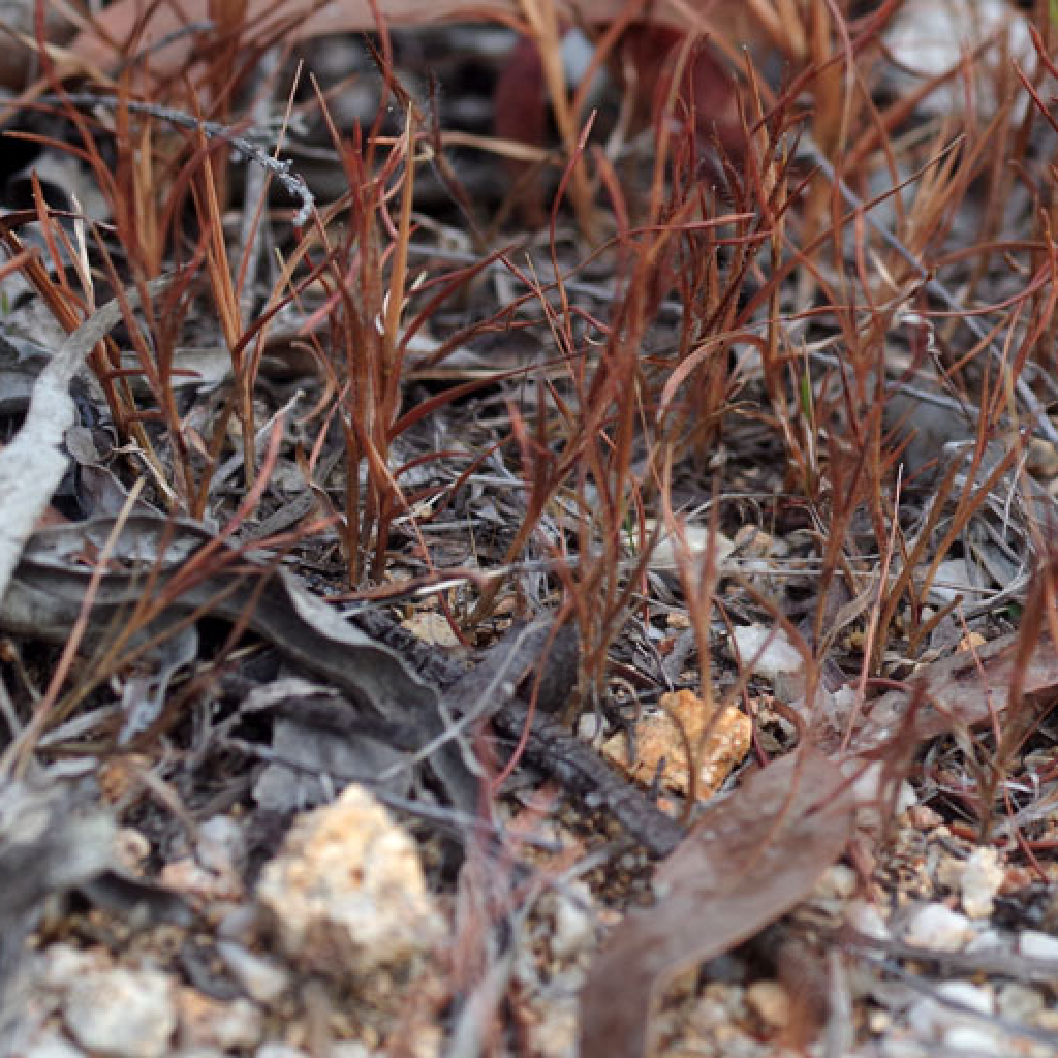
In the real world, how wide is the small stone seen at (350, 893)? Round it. 0.02 m
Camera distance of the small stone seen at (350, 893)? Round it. 0.25 m
